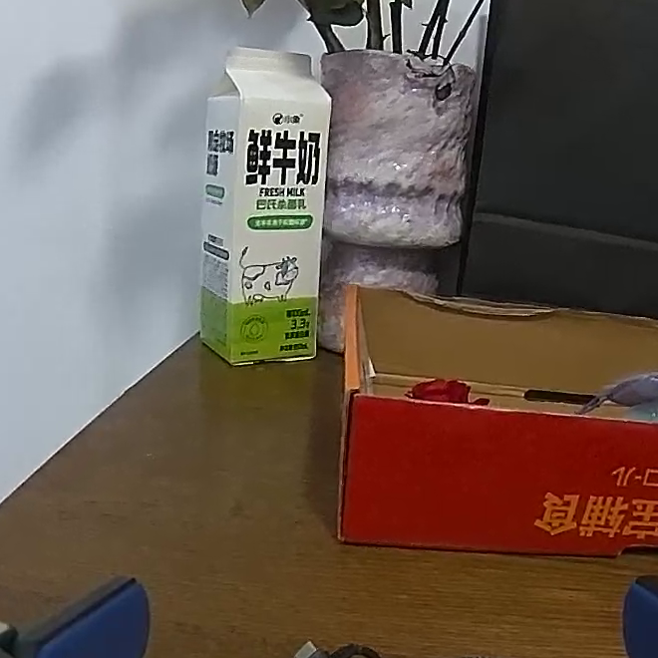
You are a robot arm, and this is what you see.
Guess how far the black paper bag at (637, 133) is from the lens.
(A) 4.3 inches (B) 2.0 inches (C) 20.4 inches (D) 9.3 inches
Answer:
C
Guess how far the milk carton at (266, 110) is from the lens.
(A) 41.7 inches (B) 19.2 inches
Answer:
B
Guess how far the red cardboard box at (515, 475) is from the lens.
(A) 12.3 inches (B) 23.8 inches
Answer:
A
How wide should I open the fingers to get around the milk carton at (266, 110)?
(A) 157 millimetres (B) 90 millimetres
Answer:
B
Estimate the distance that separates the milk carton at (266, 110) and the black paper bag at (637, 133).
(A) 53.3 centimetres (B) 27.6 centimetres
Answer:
B
